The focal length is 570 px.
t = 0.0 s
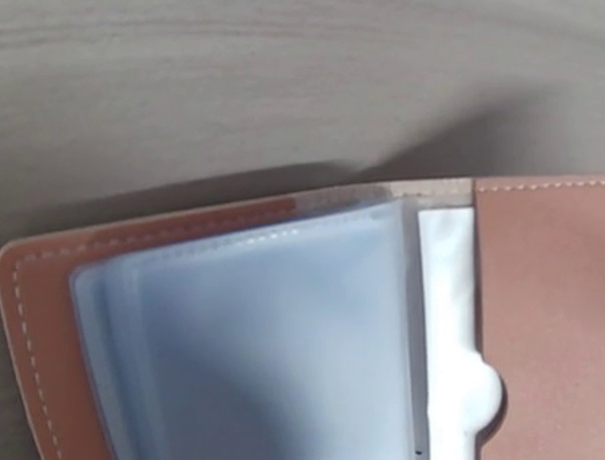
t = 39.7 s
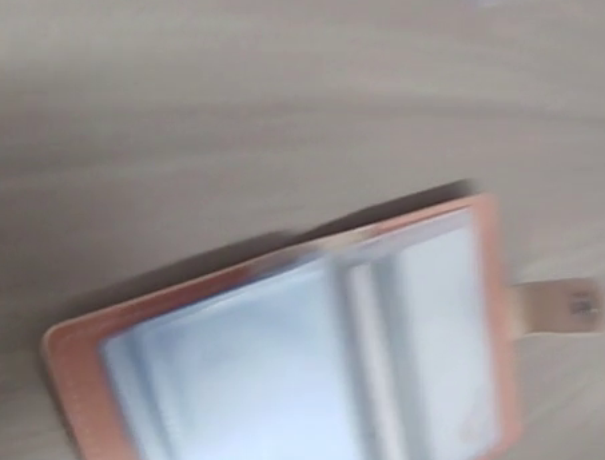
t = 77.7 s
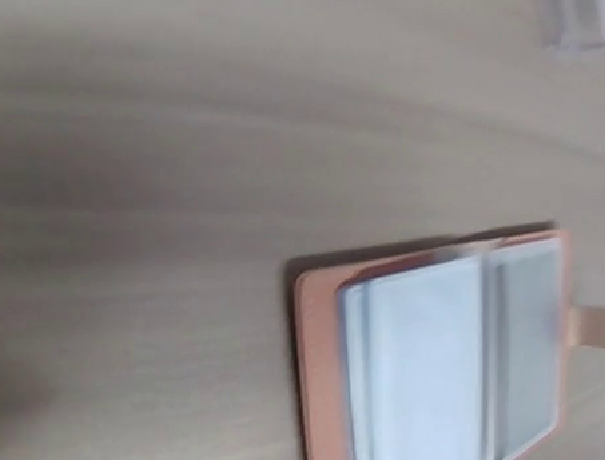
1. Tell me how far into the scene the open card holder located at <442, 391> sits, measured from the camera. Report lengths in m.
From the lens, the open card holder located at <442, 391> is about 0.187 meters away.
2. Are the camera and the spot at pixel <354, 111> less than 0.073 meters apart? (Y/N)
N.
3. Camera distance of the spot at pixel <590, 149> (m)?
Seen from the camera, the spot at pixel <590, 149> lies at a depth of 0.289 meters.
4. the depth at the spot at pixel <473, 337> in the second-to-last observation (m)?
The spot at pixel <473, 337> in the second-to-last observation sits 0.195 meters from the camera.
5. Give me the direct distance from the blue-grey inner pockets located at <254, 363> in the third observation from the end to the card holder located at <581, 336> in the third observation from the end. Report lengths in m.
The segment joining the blue-grey inner pockets located at <254, 363> in the third observation from the end and the card holder located at <581, 336> in the third observation from the end has a length of 0.079 meters.
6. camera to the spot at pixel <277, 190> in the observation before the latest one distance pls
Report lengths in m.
Measured from the camera, the spot at pixel <277, 190> in the observation before the latest one is 0.161 meters away.
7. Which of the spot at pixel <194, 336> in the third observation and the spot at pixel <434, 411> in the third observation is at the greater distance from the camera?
Comparing the spot at pixel <194, 336> in the third observation with the spot at pixel <434, 411> in the third observation, the object at greater depth is the spot at pixel <434, 411> in the third observation.
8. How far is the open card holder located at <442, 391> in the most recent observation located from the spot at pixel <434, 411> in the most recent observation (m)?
As the crow flies, the open card holder located at <442, 391> in the most recent observation to the spot at pixel <434, 411> in the most recent observation is 0.008 meters.
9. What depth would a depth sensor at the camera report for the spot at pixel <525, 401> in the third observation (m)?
Along the camera's viewing axis, the spot at pixel <525, 401> in the third observation is 0.227 meters out.
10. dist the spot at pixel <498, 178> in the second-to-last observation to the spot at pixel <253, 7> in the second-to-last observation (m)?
Measured in 3D, the distance from the spot at pixel <498, 178> in the second-to-last observation to the spot at pixel <253, 7> in the second-to-last observation is 0.125 meters.
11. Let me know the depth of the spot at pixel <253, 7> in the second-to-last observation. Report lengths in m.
Looking through the camera, the spot at pixel <253, 7> in the second-to-last observation is about 0.156 meters away.
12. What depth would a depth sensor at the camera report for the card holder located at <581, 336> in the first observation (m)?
The camera is separated from the card holder located at <581, 336> in the first observation by 0.122 meters.
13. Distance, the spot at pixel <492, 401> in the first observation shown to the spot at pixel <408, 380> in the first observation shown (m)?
From the spot at pixel <492, 401> in the first observation shown to the spot at pixel <408, 380> in the first observation shown it is 0.026 meters.
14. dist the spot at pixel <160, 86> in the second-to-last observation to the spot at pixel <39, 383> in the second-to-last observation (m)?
The segment joining the spot at pixel <160, 86> in the second-to-last observation and the spot at pixel <39, 383> in the second-to-last observation has a length of 0.080 meters.
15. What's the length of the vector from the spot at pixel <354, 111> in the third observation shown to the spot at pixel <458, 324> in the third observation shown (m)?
The spot at pixel <354, 111> in the third observation shown and the spot at pixel <458, 324> in the third observation shown sit about 0.082 meters from each other.
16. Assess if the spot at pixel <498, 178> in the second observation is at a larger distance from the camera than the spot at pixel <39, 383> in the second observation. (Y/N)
Y.
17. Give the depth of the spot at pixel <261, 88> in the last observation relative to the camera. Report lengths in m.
The camera's distance to the spot at pixel <261, 88> in the last observation comes out to 0.157 meters.
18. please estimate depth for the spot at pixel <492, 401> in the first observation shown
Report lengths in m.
Measured from the camera, the spot at pixel <492, 401> in the first observation shown is 0.125 meters away.
